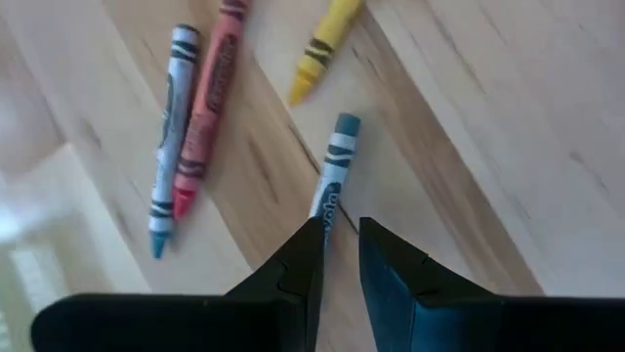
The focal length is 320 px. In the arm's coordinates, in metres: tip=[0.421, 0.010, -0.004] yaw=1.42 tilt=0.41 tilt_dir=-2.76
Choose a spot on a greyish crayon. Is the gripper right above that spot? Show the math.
Greyish crayon: at (333, 176)
Going straight down, the gripper lands at: (345, 231)
Error right in the picture ≈ -0.004 m
Error up in the picture ≈ 0.020 m
Picture right, in the arm's axes = (cos(yaw), sin(yaw)) = (cos(1.42), sin(1.42)) = (0.150, 0.989)
Picture up, in the arm's axes = (-sin(yaw), cos(yaw)) = (-0.989, 0.150)
Move = error right × picture right + error up × picture up = -0.004 × (0.150, 0.989) + 0.020 × (-0.989, 0.150) = (-0.020, -0.001) m
Target = tip + move = (0.421, 0.010) + (-0.020, -0.001) = (0.401, 0.009) m
Length of the move = √((-0.020)² + (-0.001)²) = 0.02002 m
Lined up (within 0.02 m)? 0.02002 ≥ 0.02, so no
